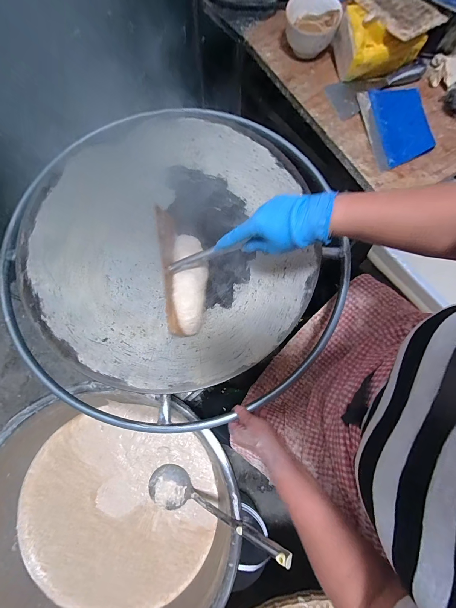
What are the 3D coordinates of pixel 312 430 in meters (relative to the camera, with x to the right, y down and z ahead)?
(0.159, 0.245, 0.467)

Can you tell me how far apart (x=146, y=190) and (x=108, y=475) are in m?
0.684

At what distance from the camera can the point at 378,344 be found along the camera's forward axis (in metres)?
0.511

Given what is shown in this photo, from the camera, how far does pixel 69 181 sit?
589 mm

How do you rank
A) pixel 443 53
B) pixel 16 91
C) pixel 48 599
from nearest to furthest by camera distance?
pixel 48 599, pixel 443 53, pixel 16 91

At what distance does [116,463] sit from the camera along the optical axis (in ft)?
2.087

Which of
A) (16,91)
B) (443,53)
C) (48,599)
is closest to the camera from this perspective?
(48,599)

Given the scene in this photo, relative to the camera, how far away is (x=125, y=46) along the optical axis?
89.8cm

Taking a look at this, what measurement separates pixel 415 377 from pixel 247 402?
1.111 ft

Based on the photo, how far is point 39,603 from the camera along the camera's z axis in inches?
19.62

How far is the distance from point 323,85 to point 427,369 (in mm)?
707

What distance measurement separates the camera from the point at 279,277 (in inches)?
20.44

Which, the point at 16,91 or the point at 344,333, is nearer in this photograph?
the point at 344,333

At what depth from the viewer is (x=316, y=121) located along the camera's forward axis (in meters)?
0.674

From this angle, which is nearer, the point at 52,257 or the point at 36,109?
the point at 52,257

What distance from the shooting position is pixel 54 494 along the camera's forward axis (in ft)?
1.989

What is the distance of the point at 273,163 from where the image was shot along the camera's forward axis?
2.002 feet

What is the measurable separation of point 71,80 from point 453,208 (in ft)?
3.501

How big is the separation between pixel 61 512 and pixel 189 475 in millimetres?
337

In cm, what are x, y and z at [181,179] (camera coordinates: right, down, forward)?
(-9.3, -23.7, 60.1)

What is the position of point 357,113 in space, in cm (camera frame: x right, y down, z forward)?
(28.3, -39.4, 66.9)

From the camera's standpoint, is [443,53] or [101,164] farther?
[443,53]

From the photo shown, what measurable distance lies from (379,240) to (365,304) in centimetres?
22.7
